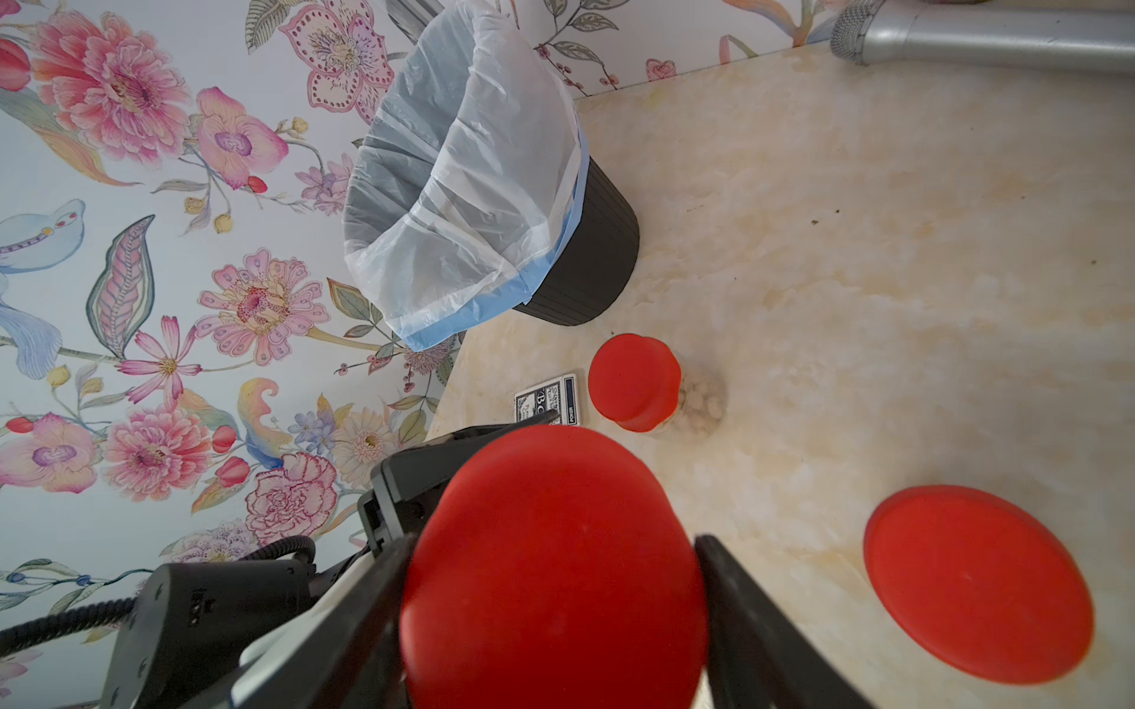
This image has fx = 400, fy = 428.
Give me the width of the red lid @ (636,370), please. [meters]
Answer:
0.07
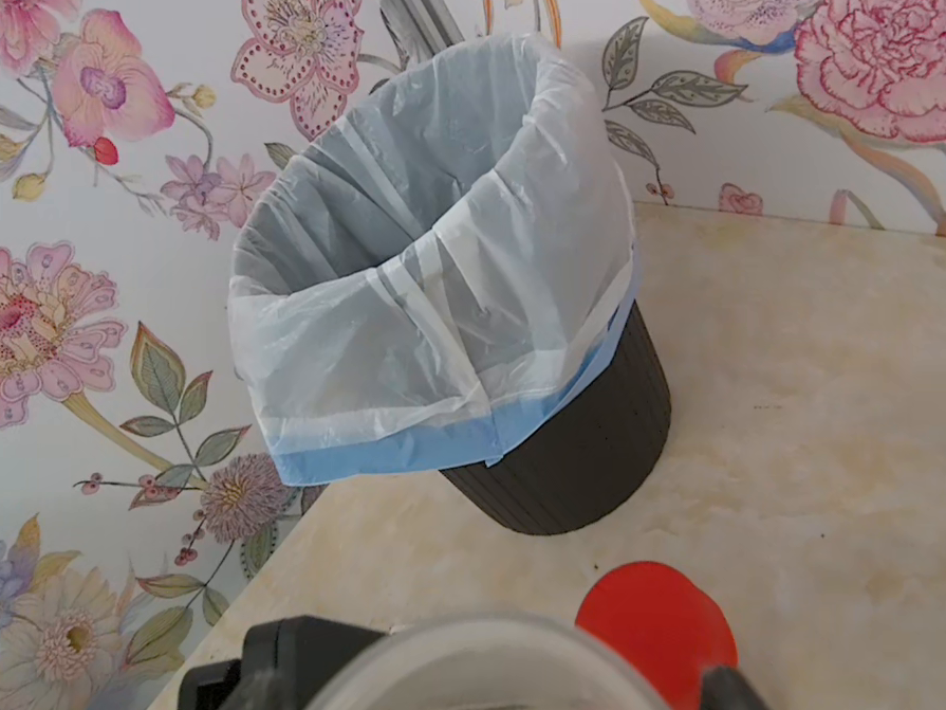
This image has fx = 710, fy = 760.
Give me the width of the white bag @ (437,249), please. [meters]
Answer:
0.23
